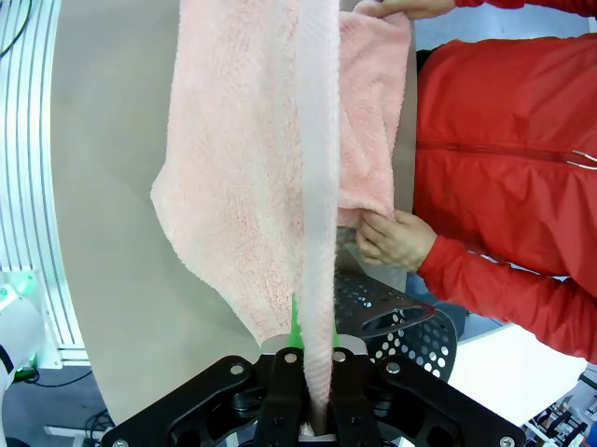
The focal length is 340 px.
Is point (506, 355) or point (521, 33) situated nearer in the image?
point (506, 355)

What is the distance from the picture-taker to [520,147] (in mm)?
355

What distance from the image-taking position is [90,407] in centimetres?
148.9

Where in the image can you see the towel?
[243, 168]

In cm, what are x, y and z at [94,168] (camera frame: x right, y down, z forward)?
(-29.9, -9.0, 42.3)

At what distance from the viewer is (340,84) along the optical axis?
494 millimetres

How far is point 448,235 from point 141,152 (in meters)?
0.513

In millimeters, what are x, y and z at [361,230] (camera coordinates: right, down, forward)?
(91, 1, 493)

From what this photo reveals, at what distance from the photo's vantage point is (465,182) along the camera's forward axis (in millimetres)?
460

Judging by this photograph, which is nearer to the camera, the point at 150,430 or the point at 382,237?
the point at 150,430

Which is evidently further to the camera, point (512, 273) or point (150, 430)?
point (512, 273)

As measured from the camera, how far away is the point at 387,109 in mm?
526

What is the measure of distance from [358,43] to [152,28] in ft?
1.060

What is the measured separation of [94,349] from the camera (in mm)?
481

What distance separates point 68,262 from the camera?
44.0cm

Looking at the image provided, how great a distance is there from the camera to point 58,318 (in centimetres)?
57.9

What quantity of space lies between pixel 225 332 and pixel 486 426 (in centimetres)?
51.7

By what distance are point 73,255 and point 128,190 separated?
142 mm
